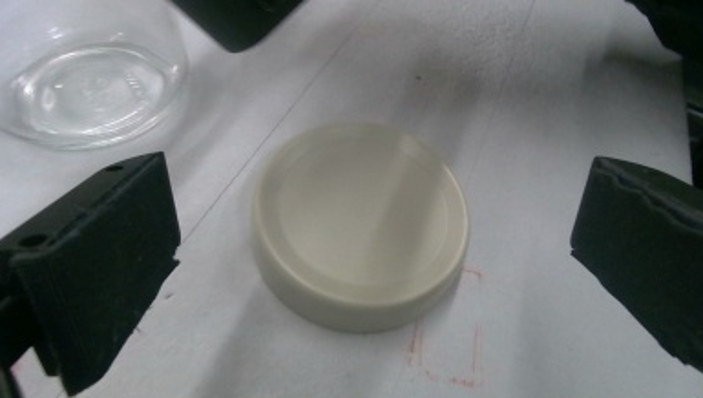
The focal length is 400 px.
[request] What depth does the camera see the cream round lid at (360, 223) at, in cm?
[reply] 14.0 centimeters, roughly.
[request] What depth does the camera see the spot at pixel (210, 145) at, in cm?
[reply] 17.3 centimeters, roughly.
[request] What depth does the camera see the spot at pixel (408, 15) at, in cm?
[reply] 24.9 centimeters, roughly.
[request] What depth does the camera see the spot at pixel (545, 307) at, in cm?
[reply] 15.3 centimeters, roughly.
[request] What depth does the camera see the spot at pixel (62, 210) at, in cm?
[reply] 6.2 centimeters, roughly.
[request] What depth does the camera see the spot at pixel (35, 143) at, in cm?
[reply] 16.1 centimeters, roughly.
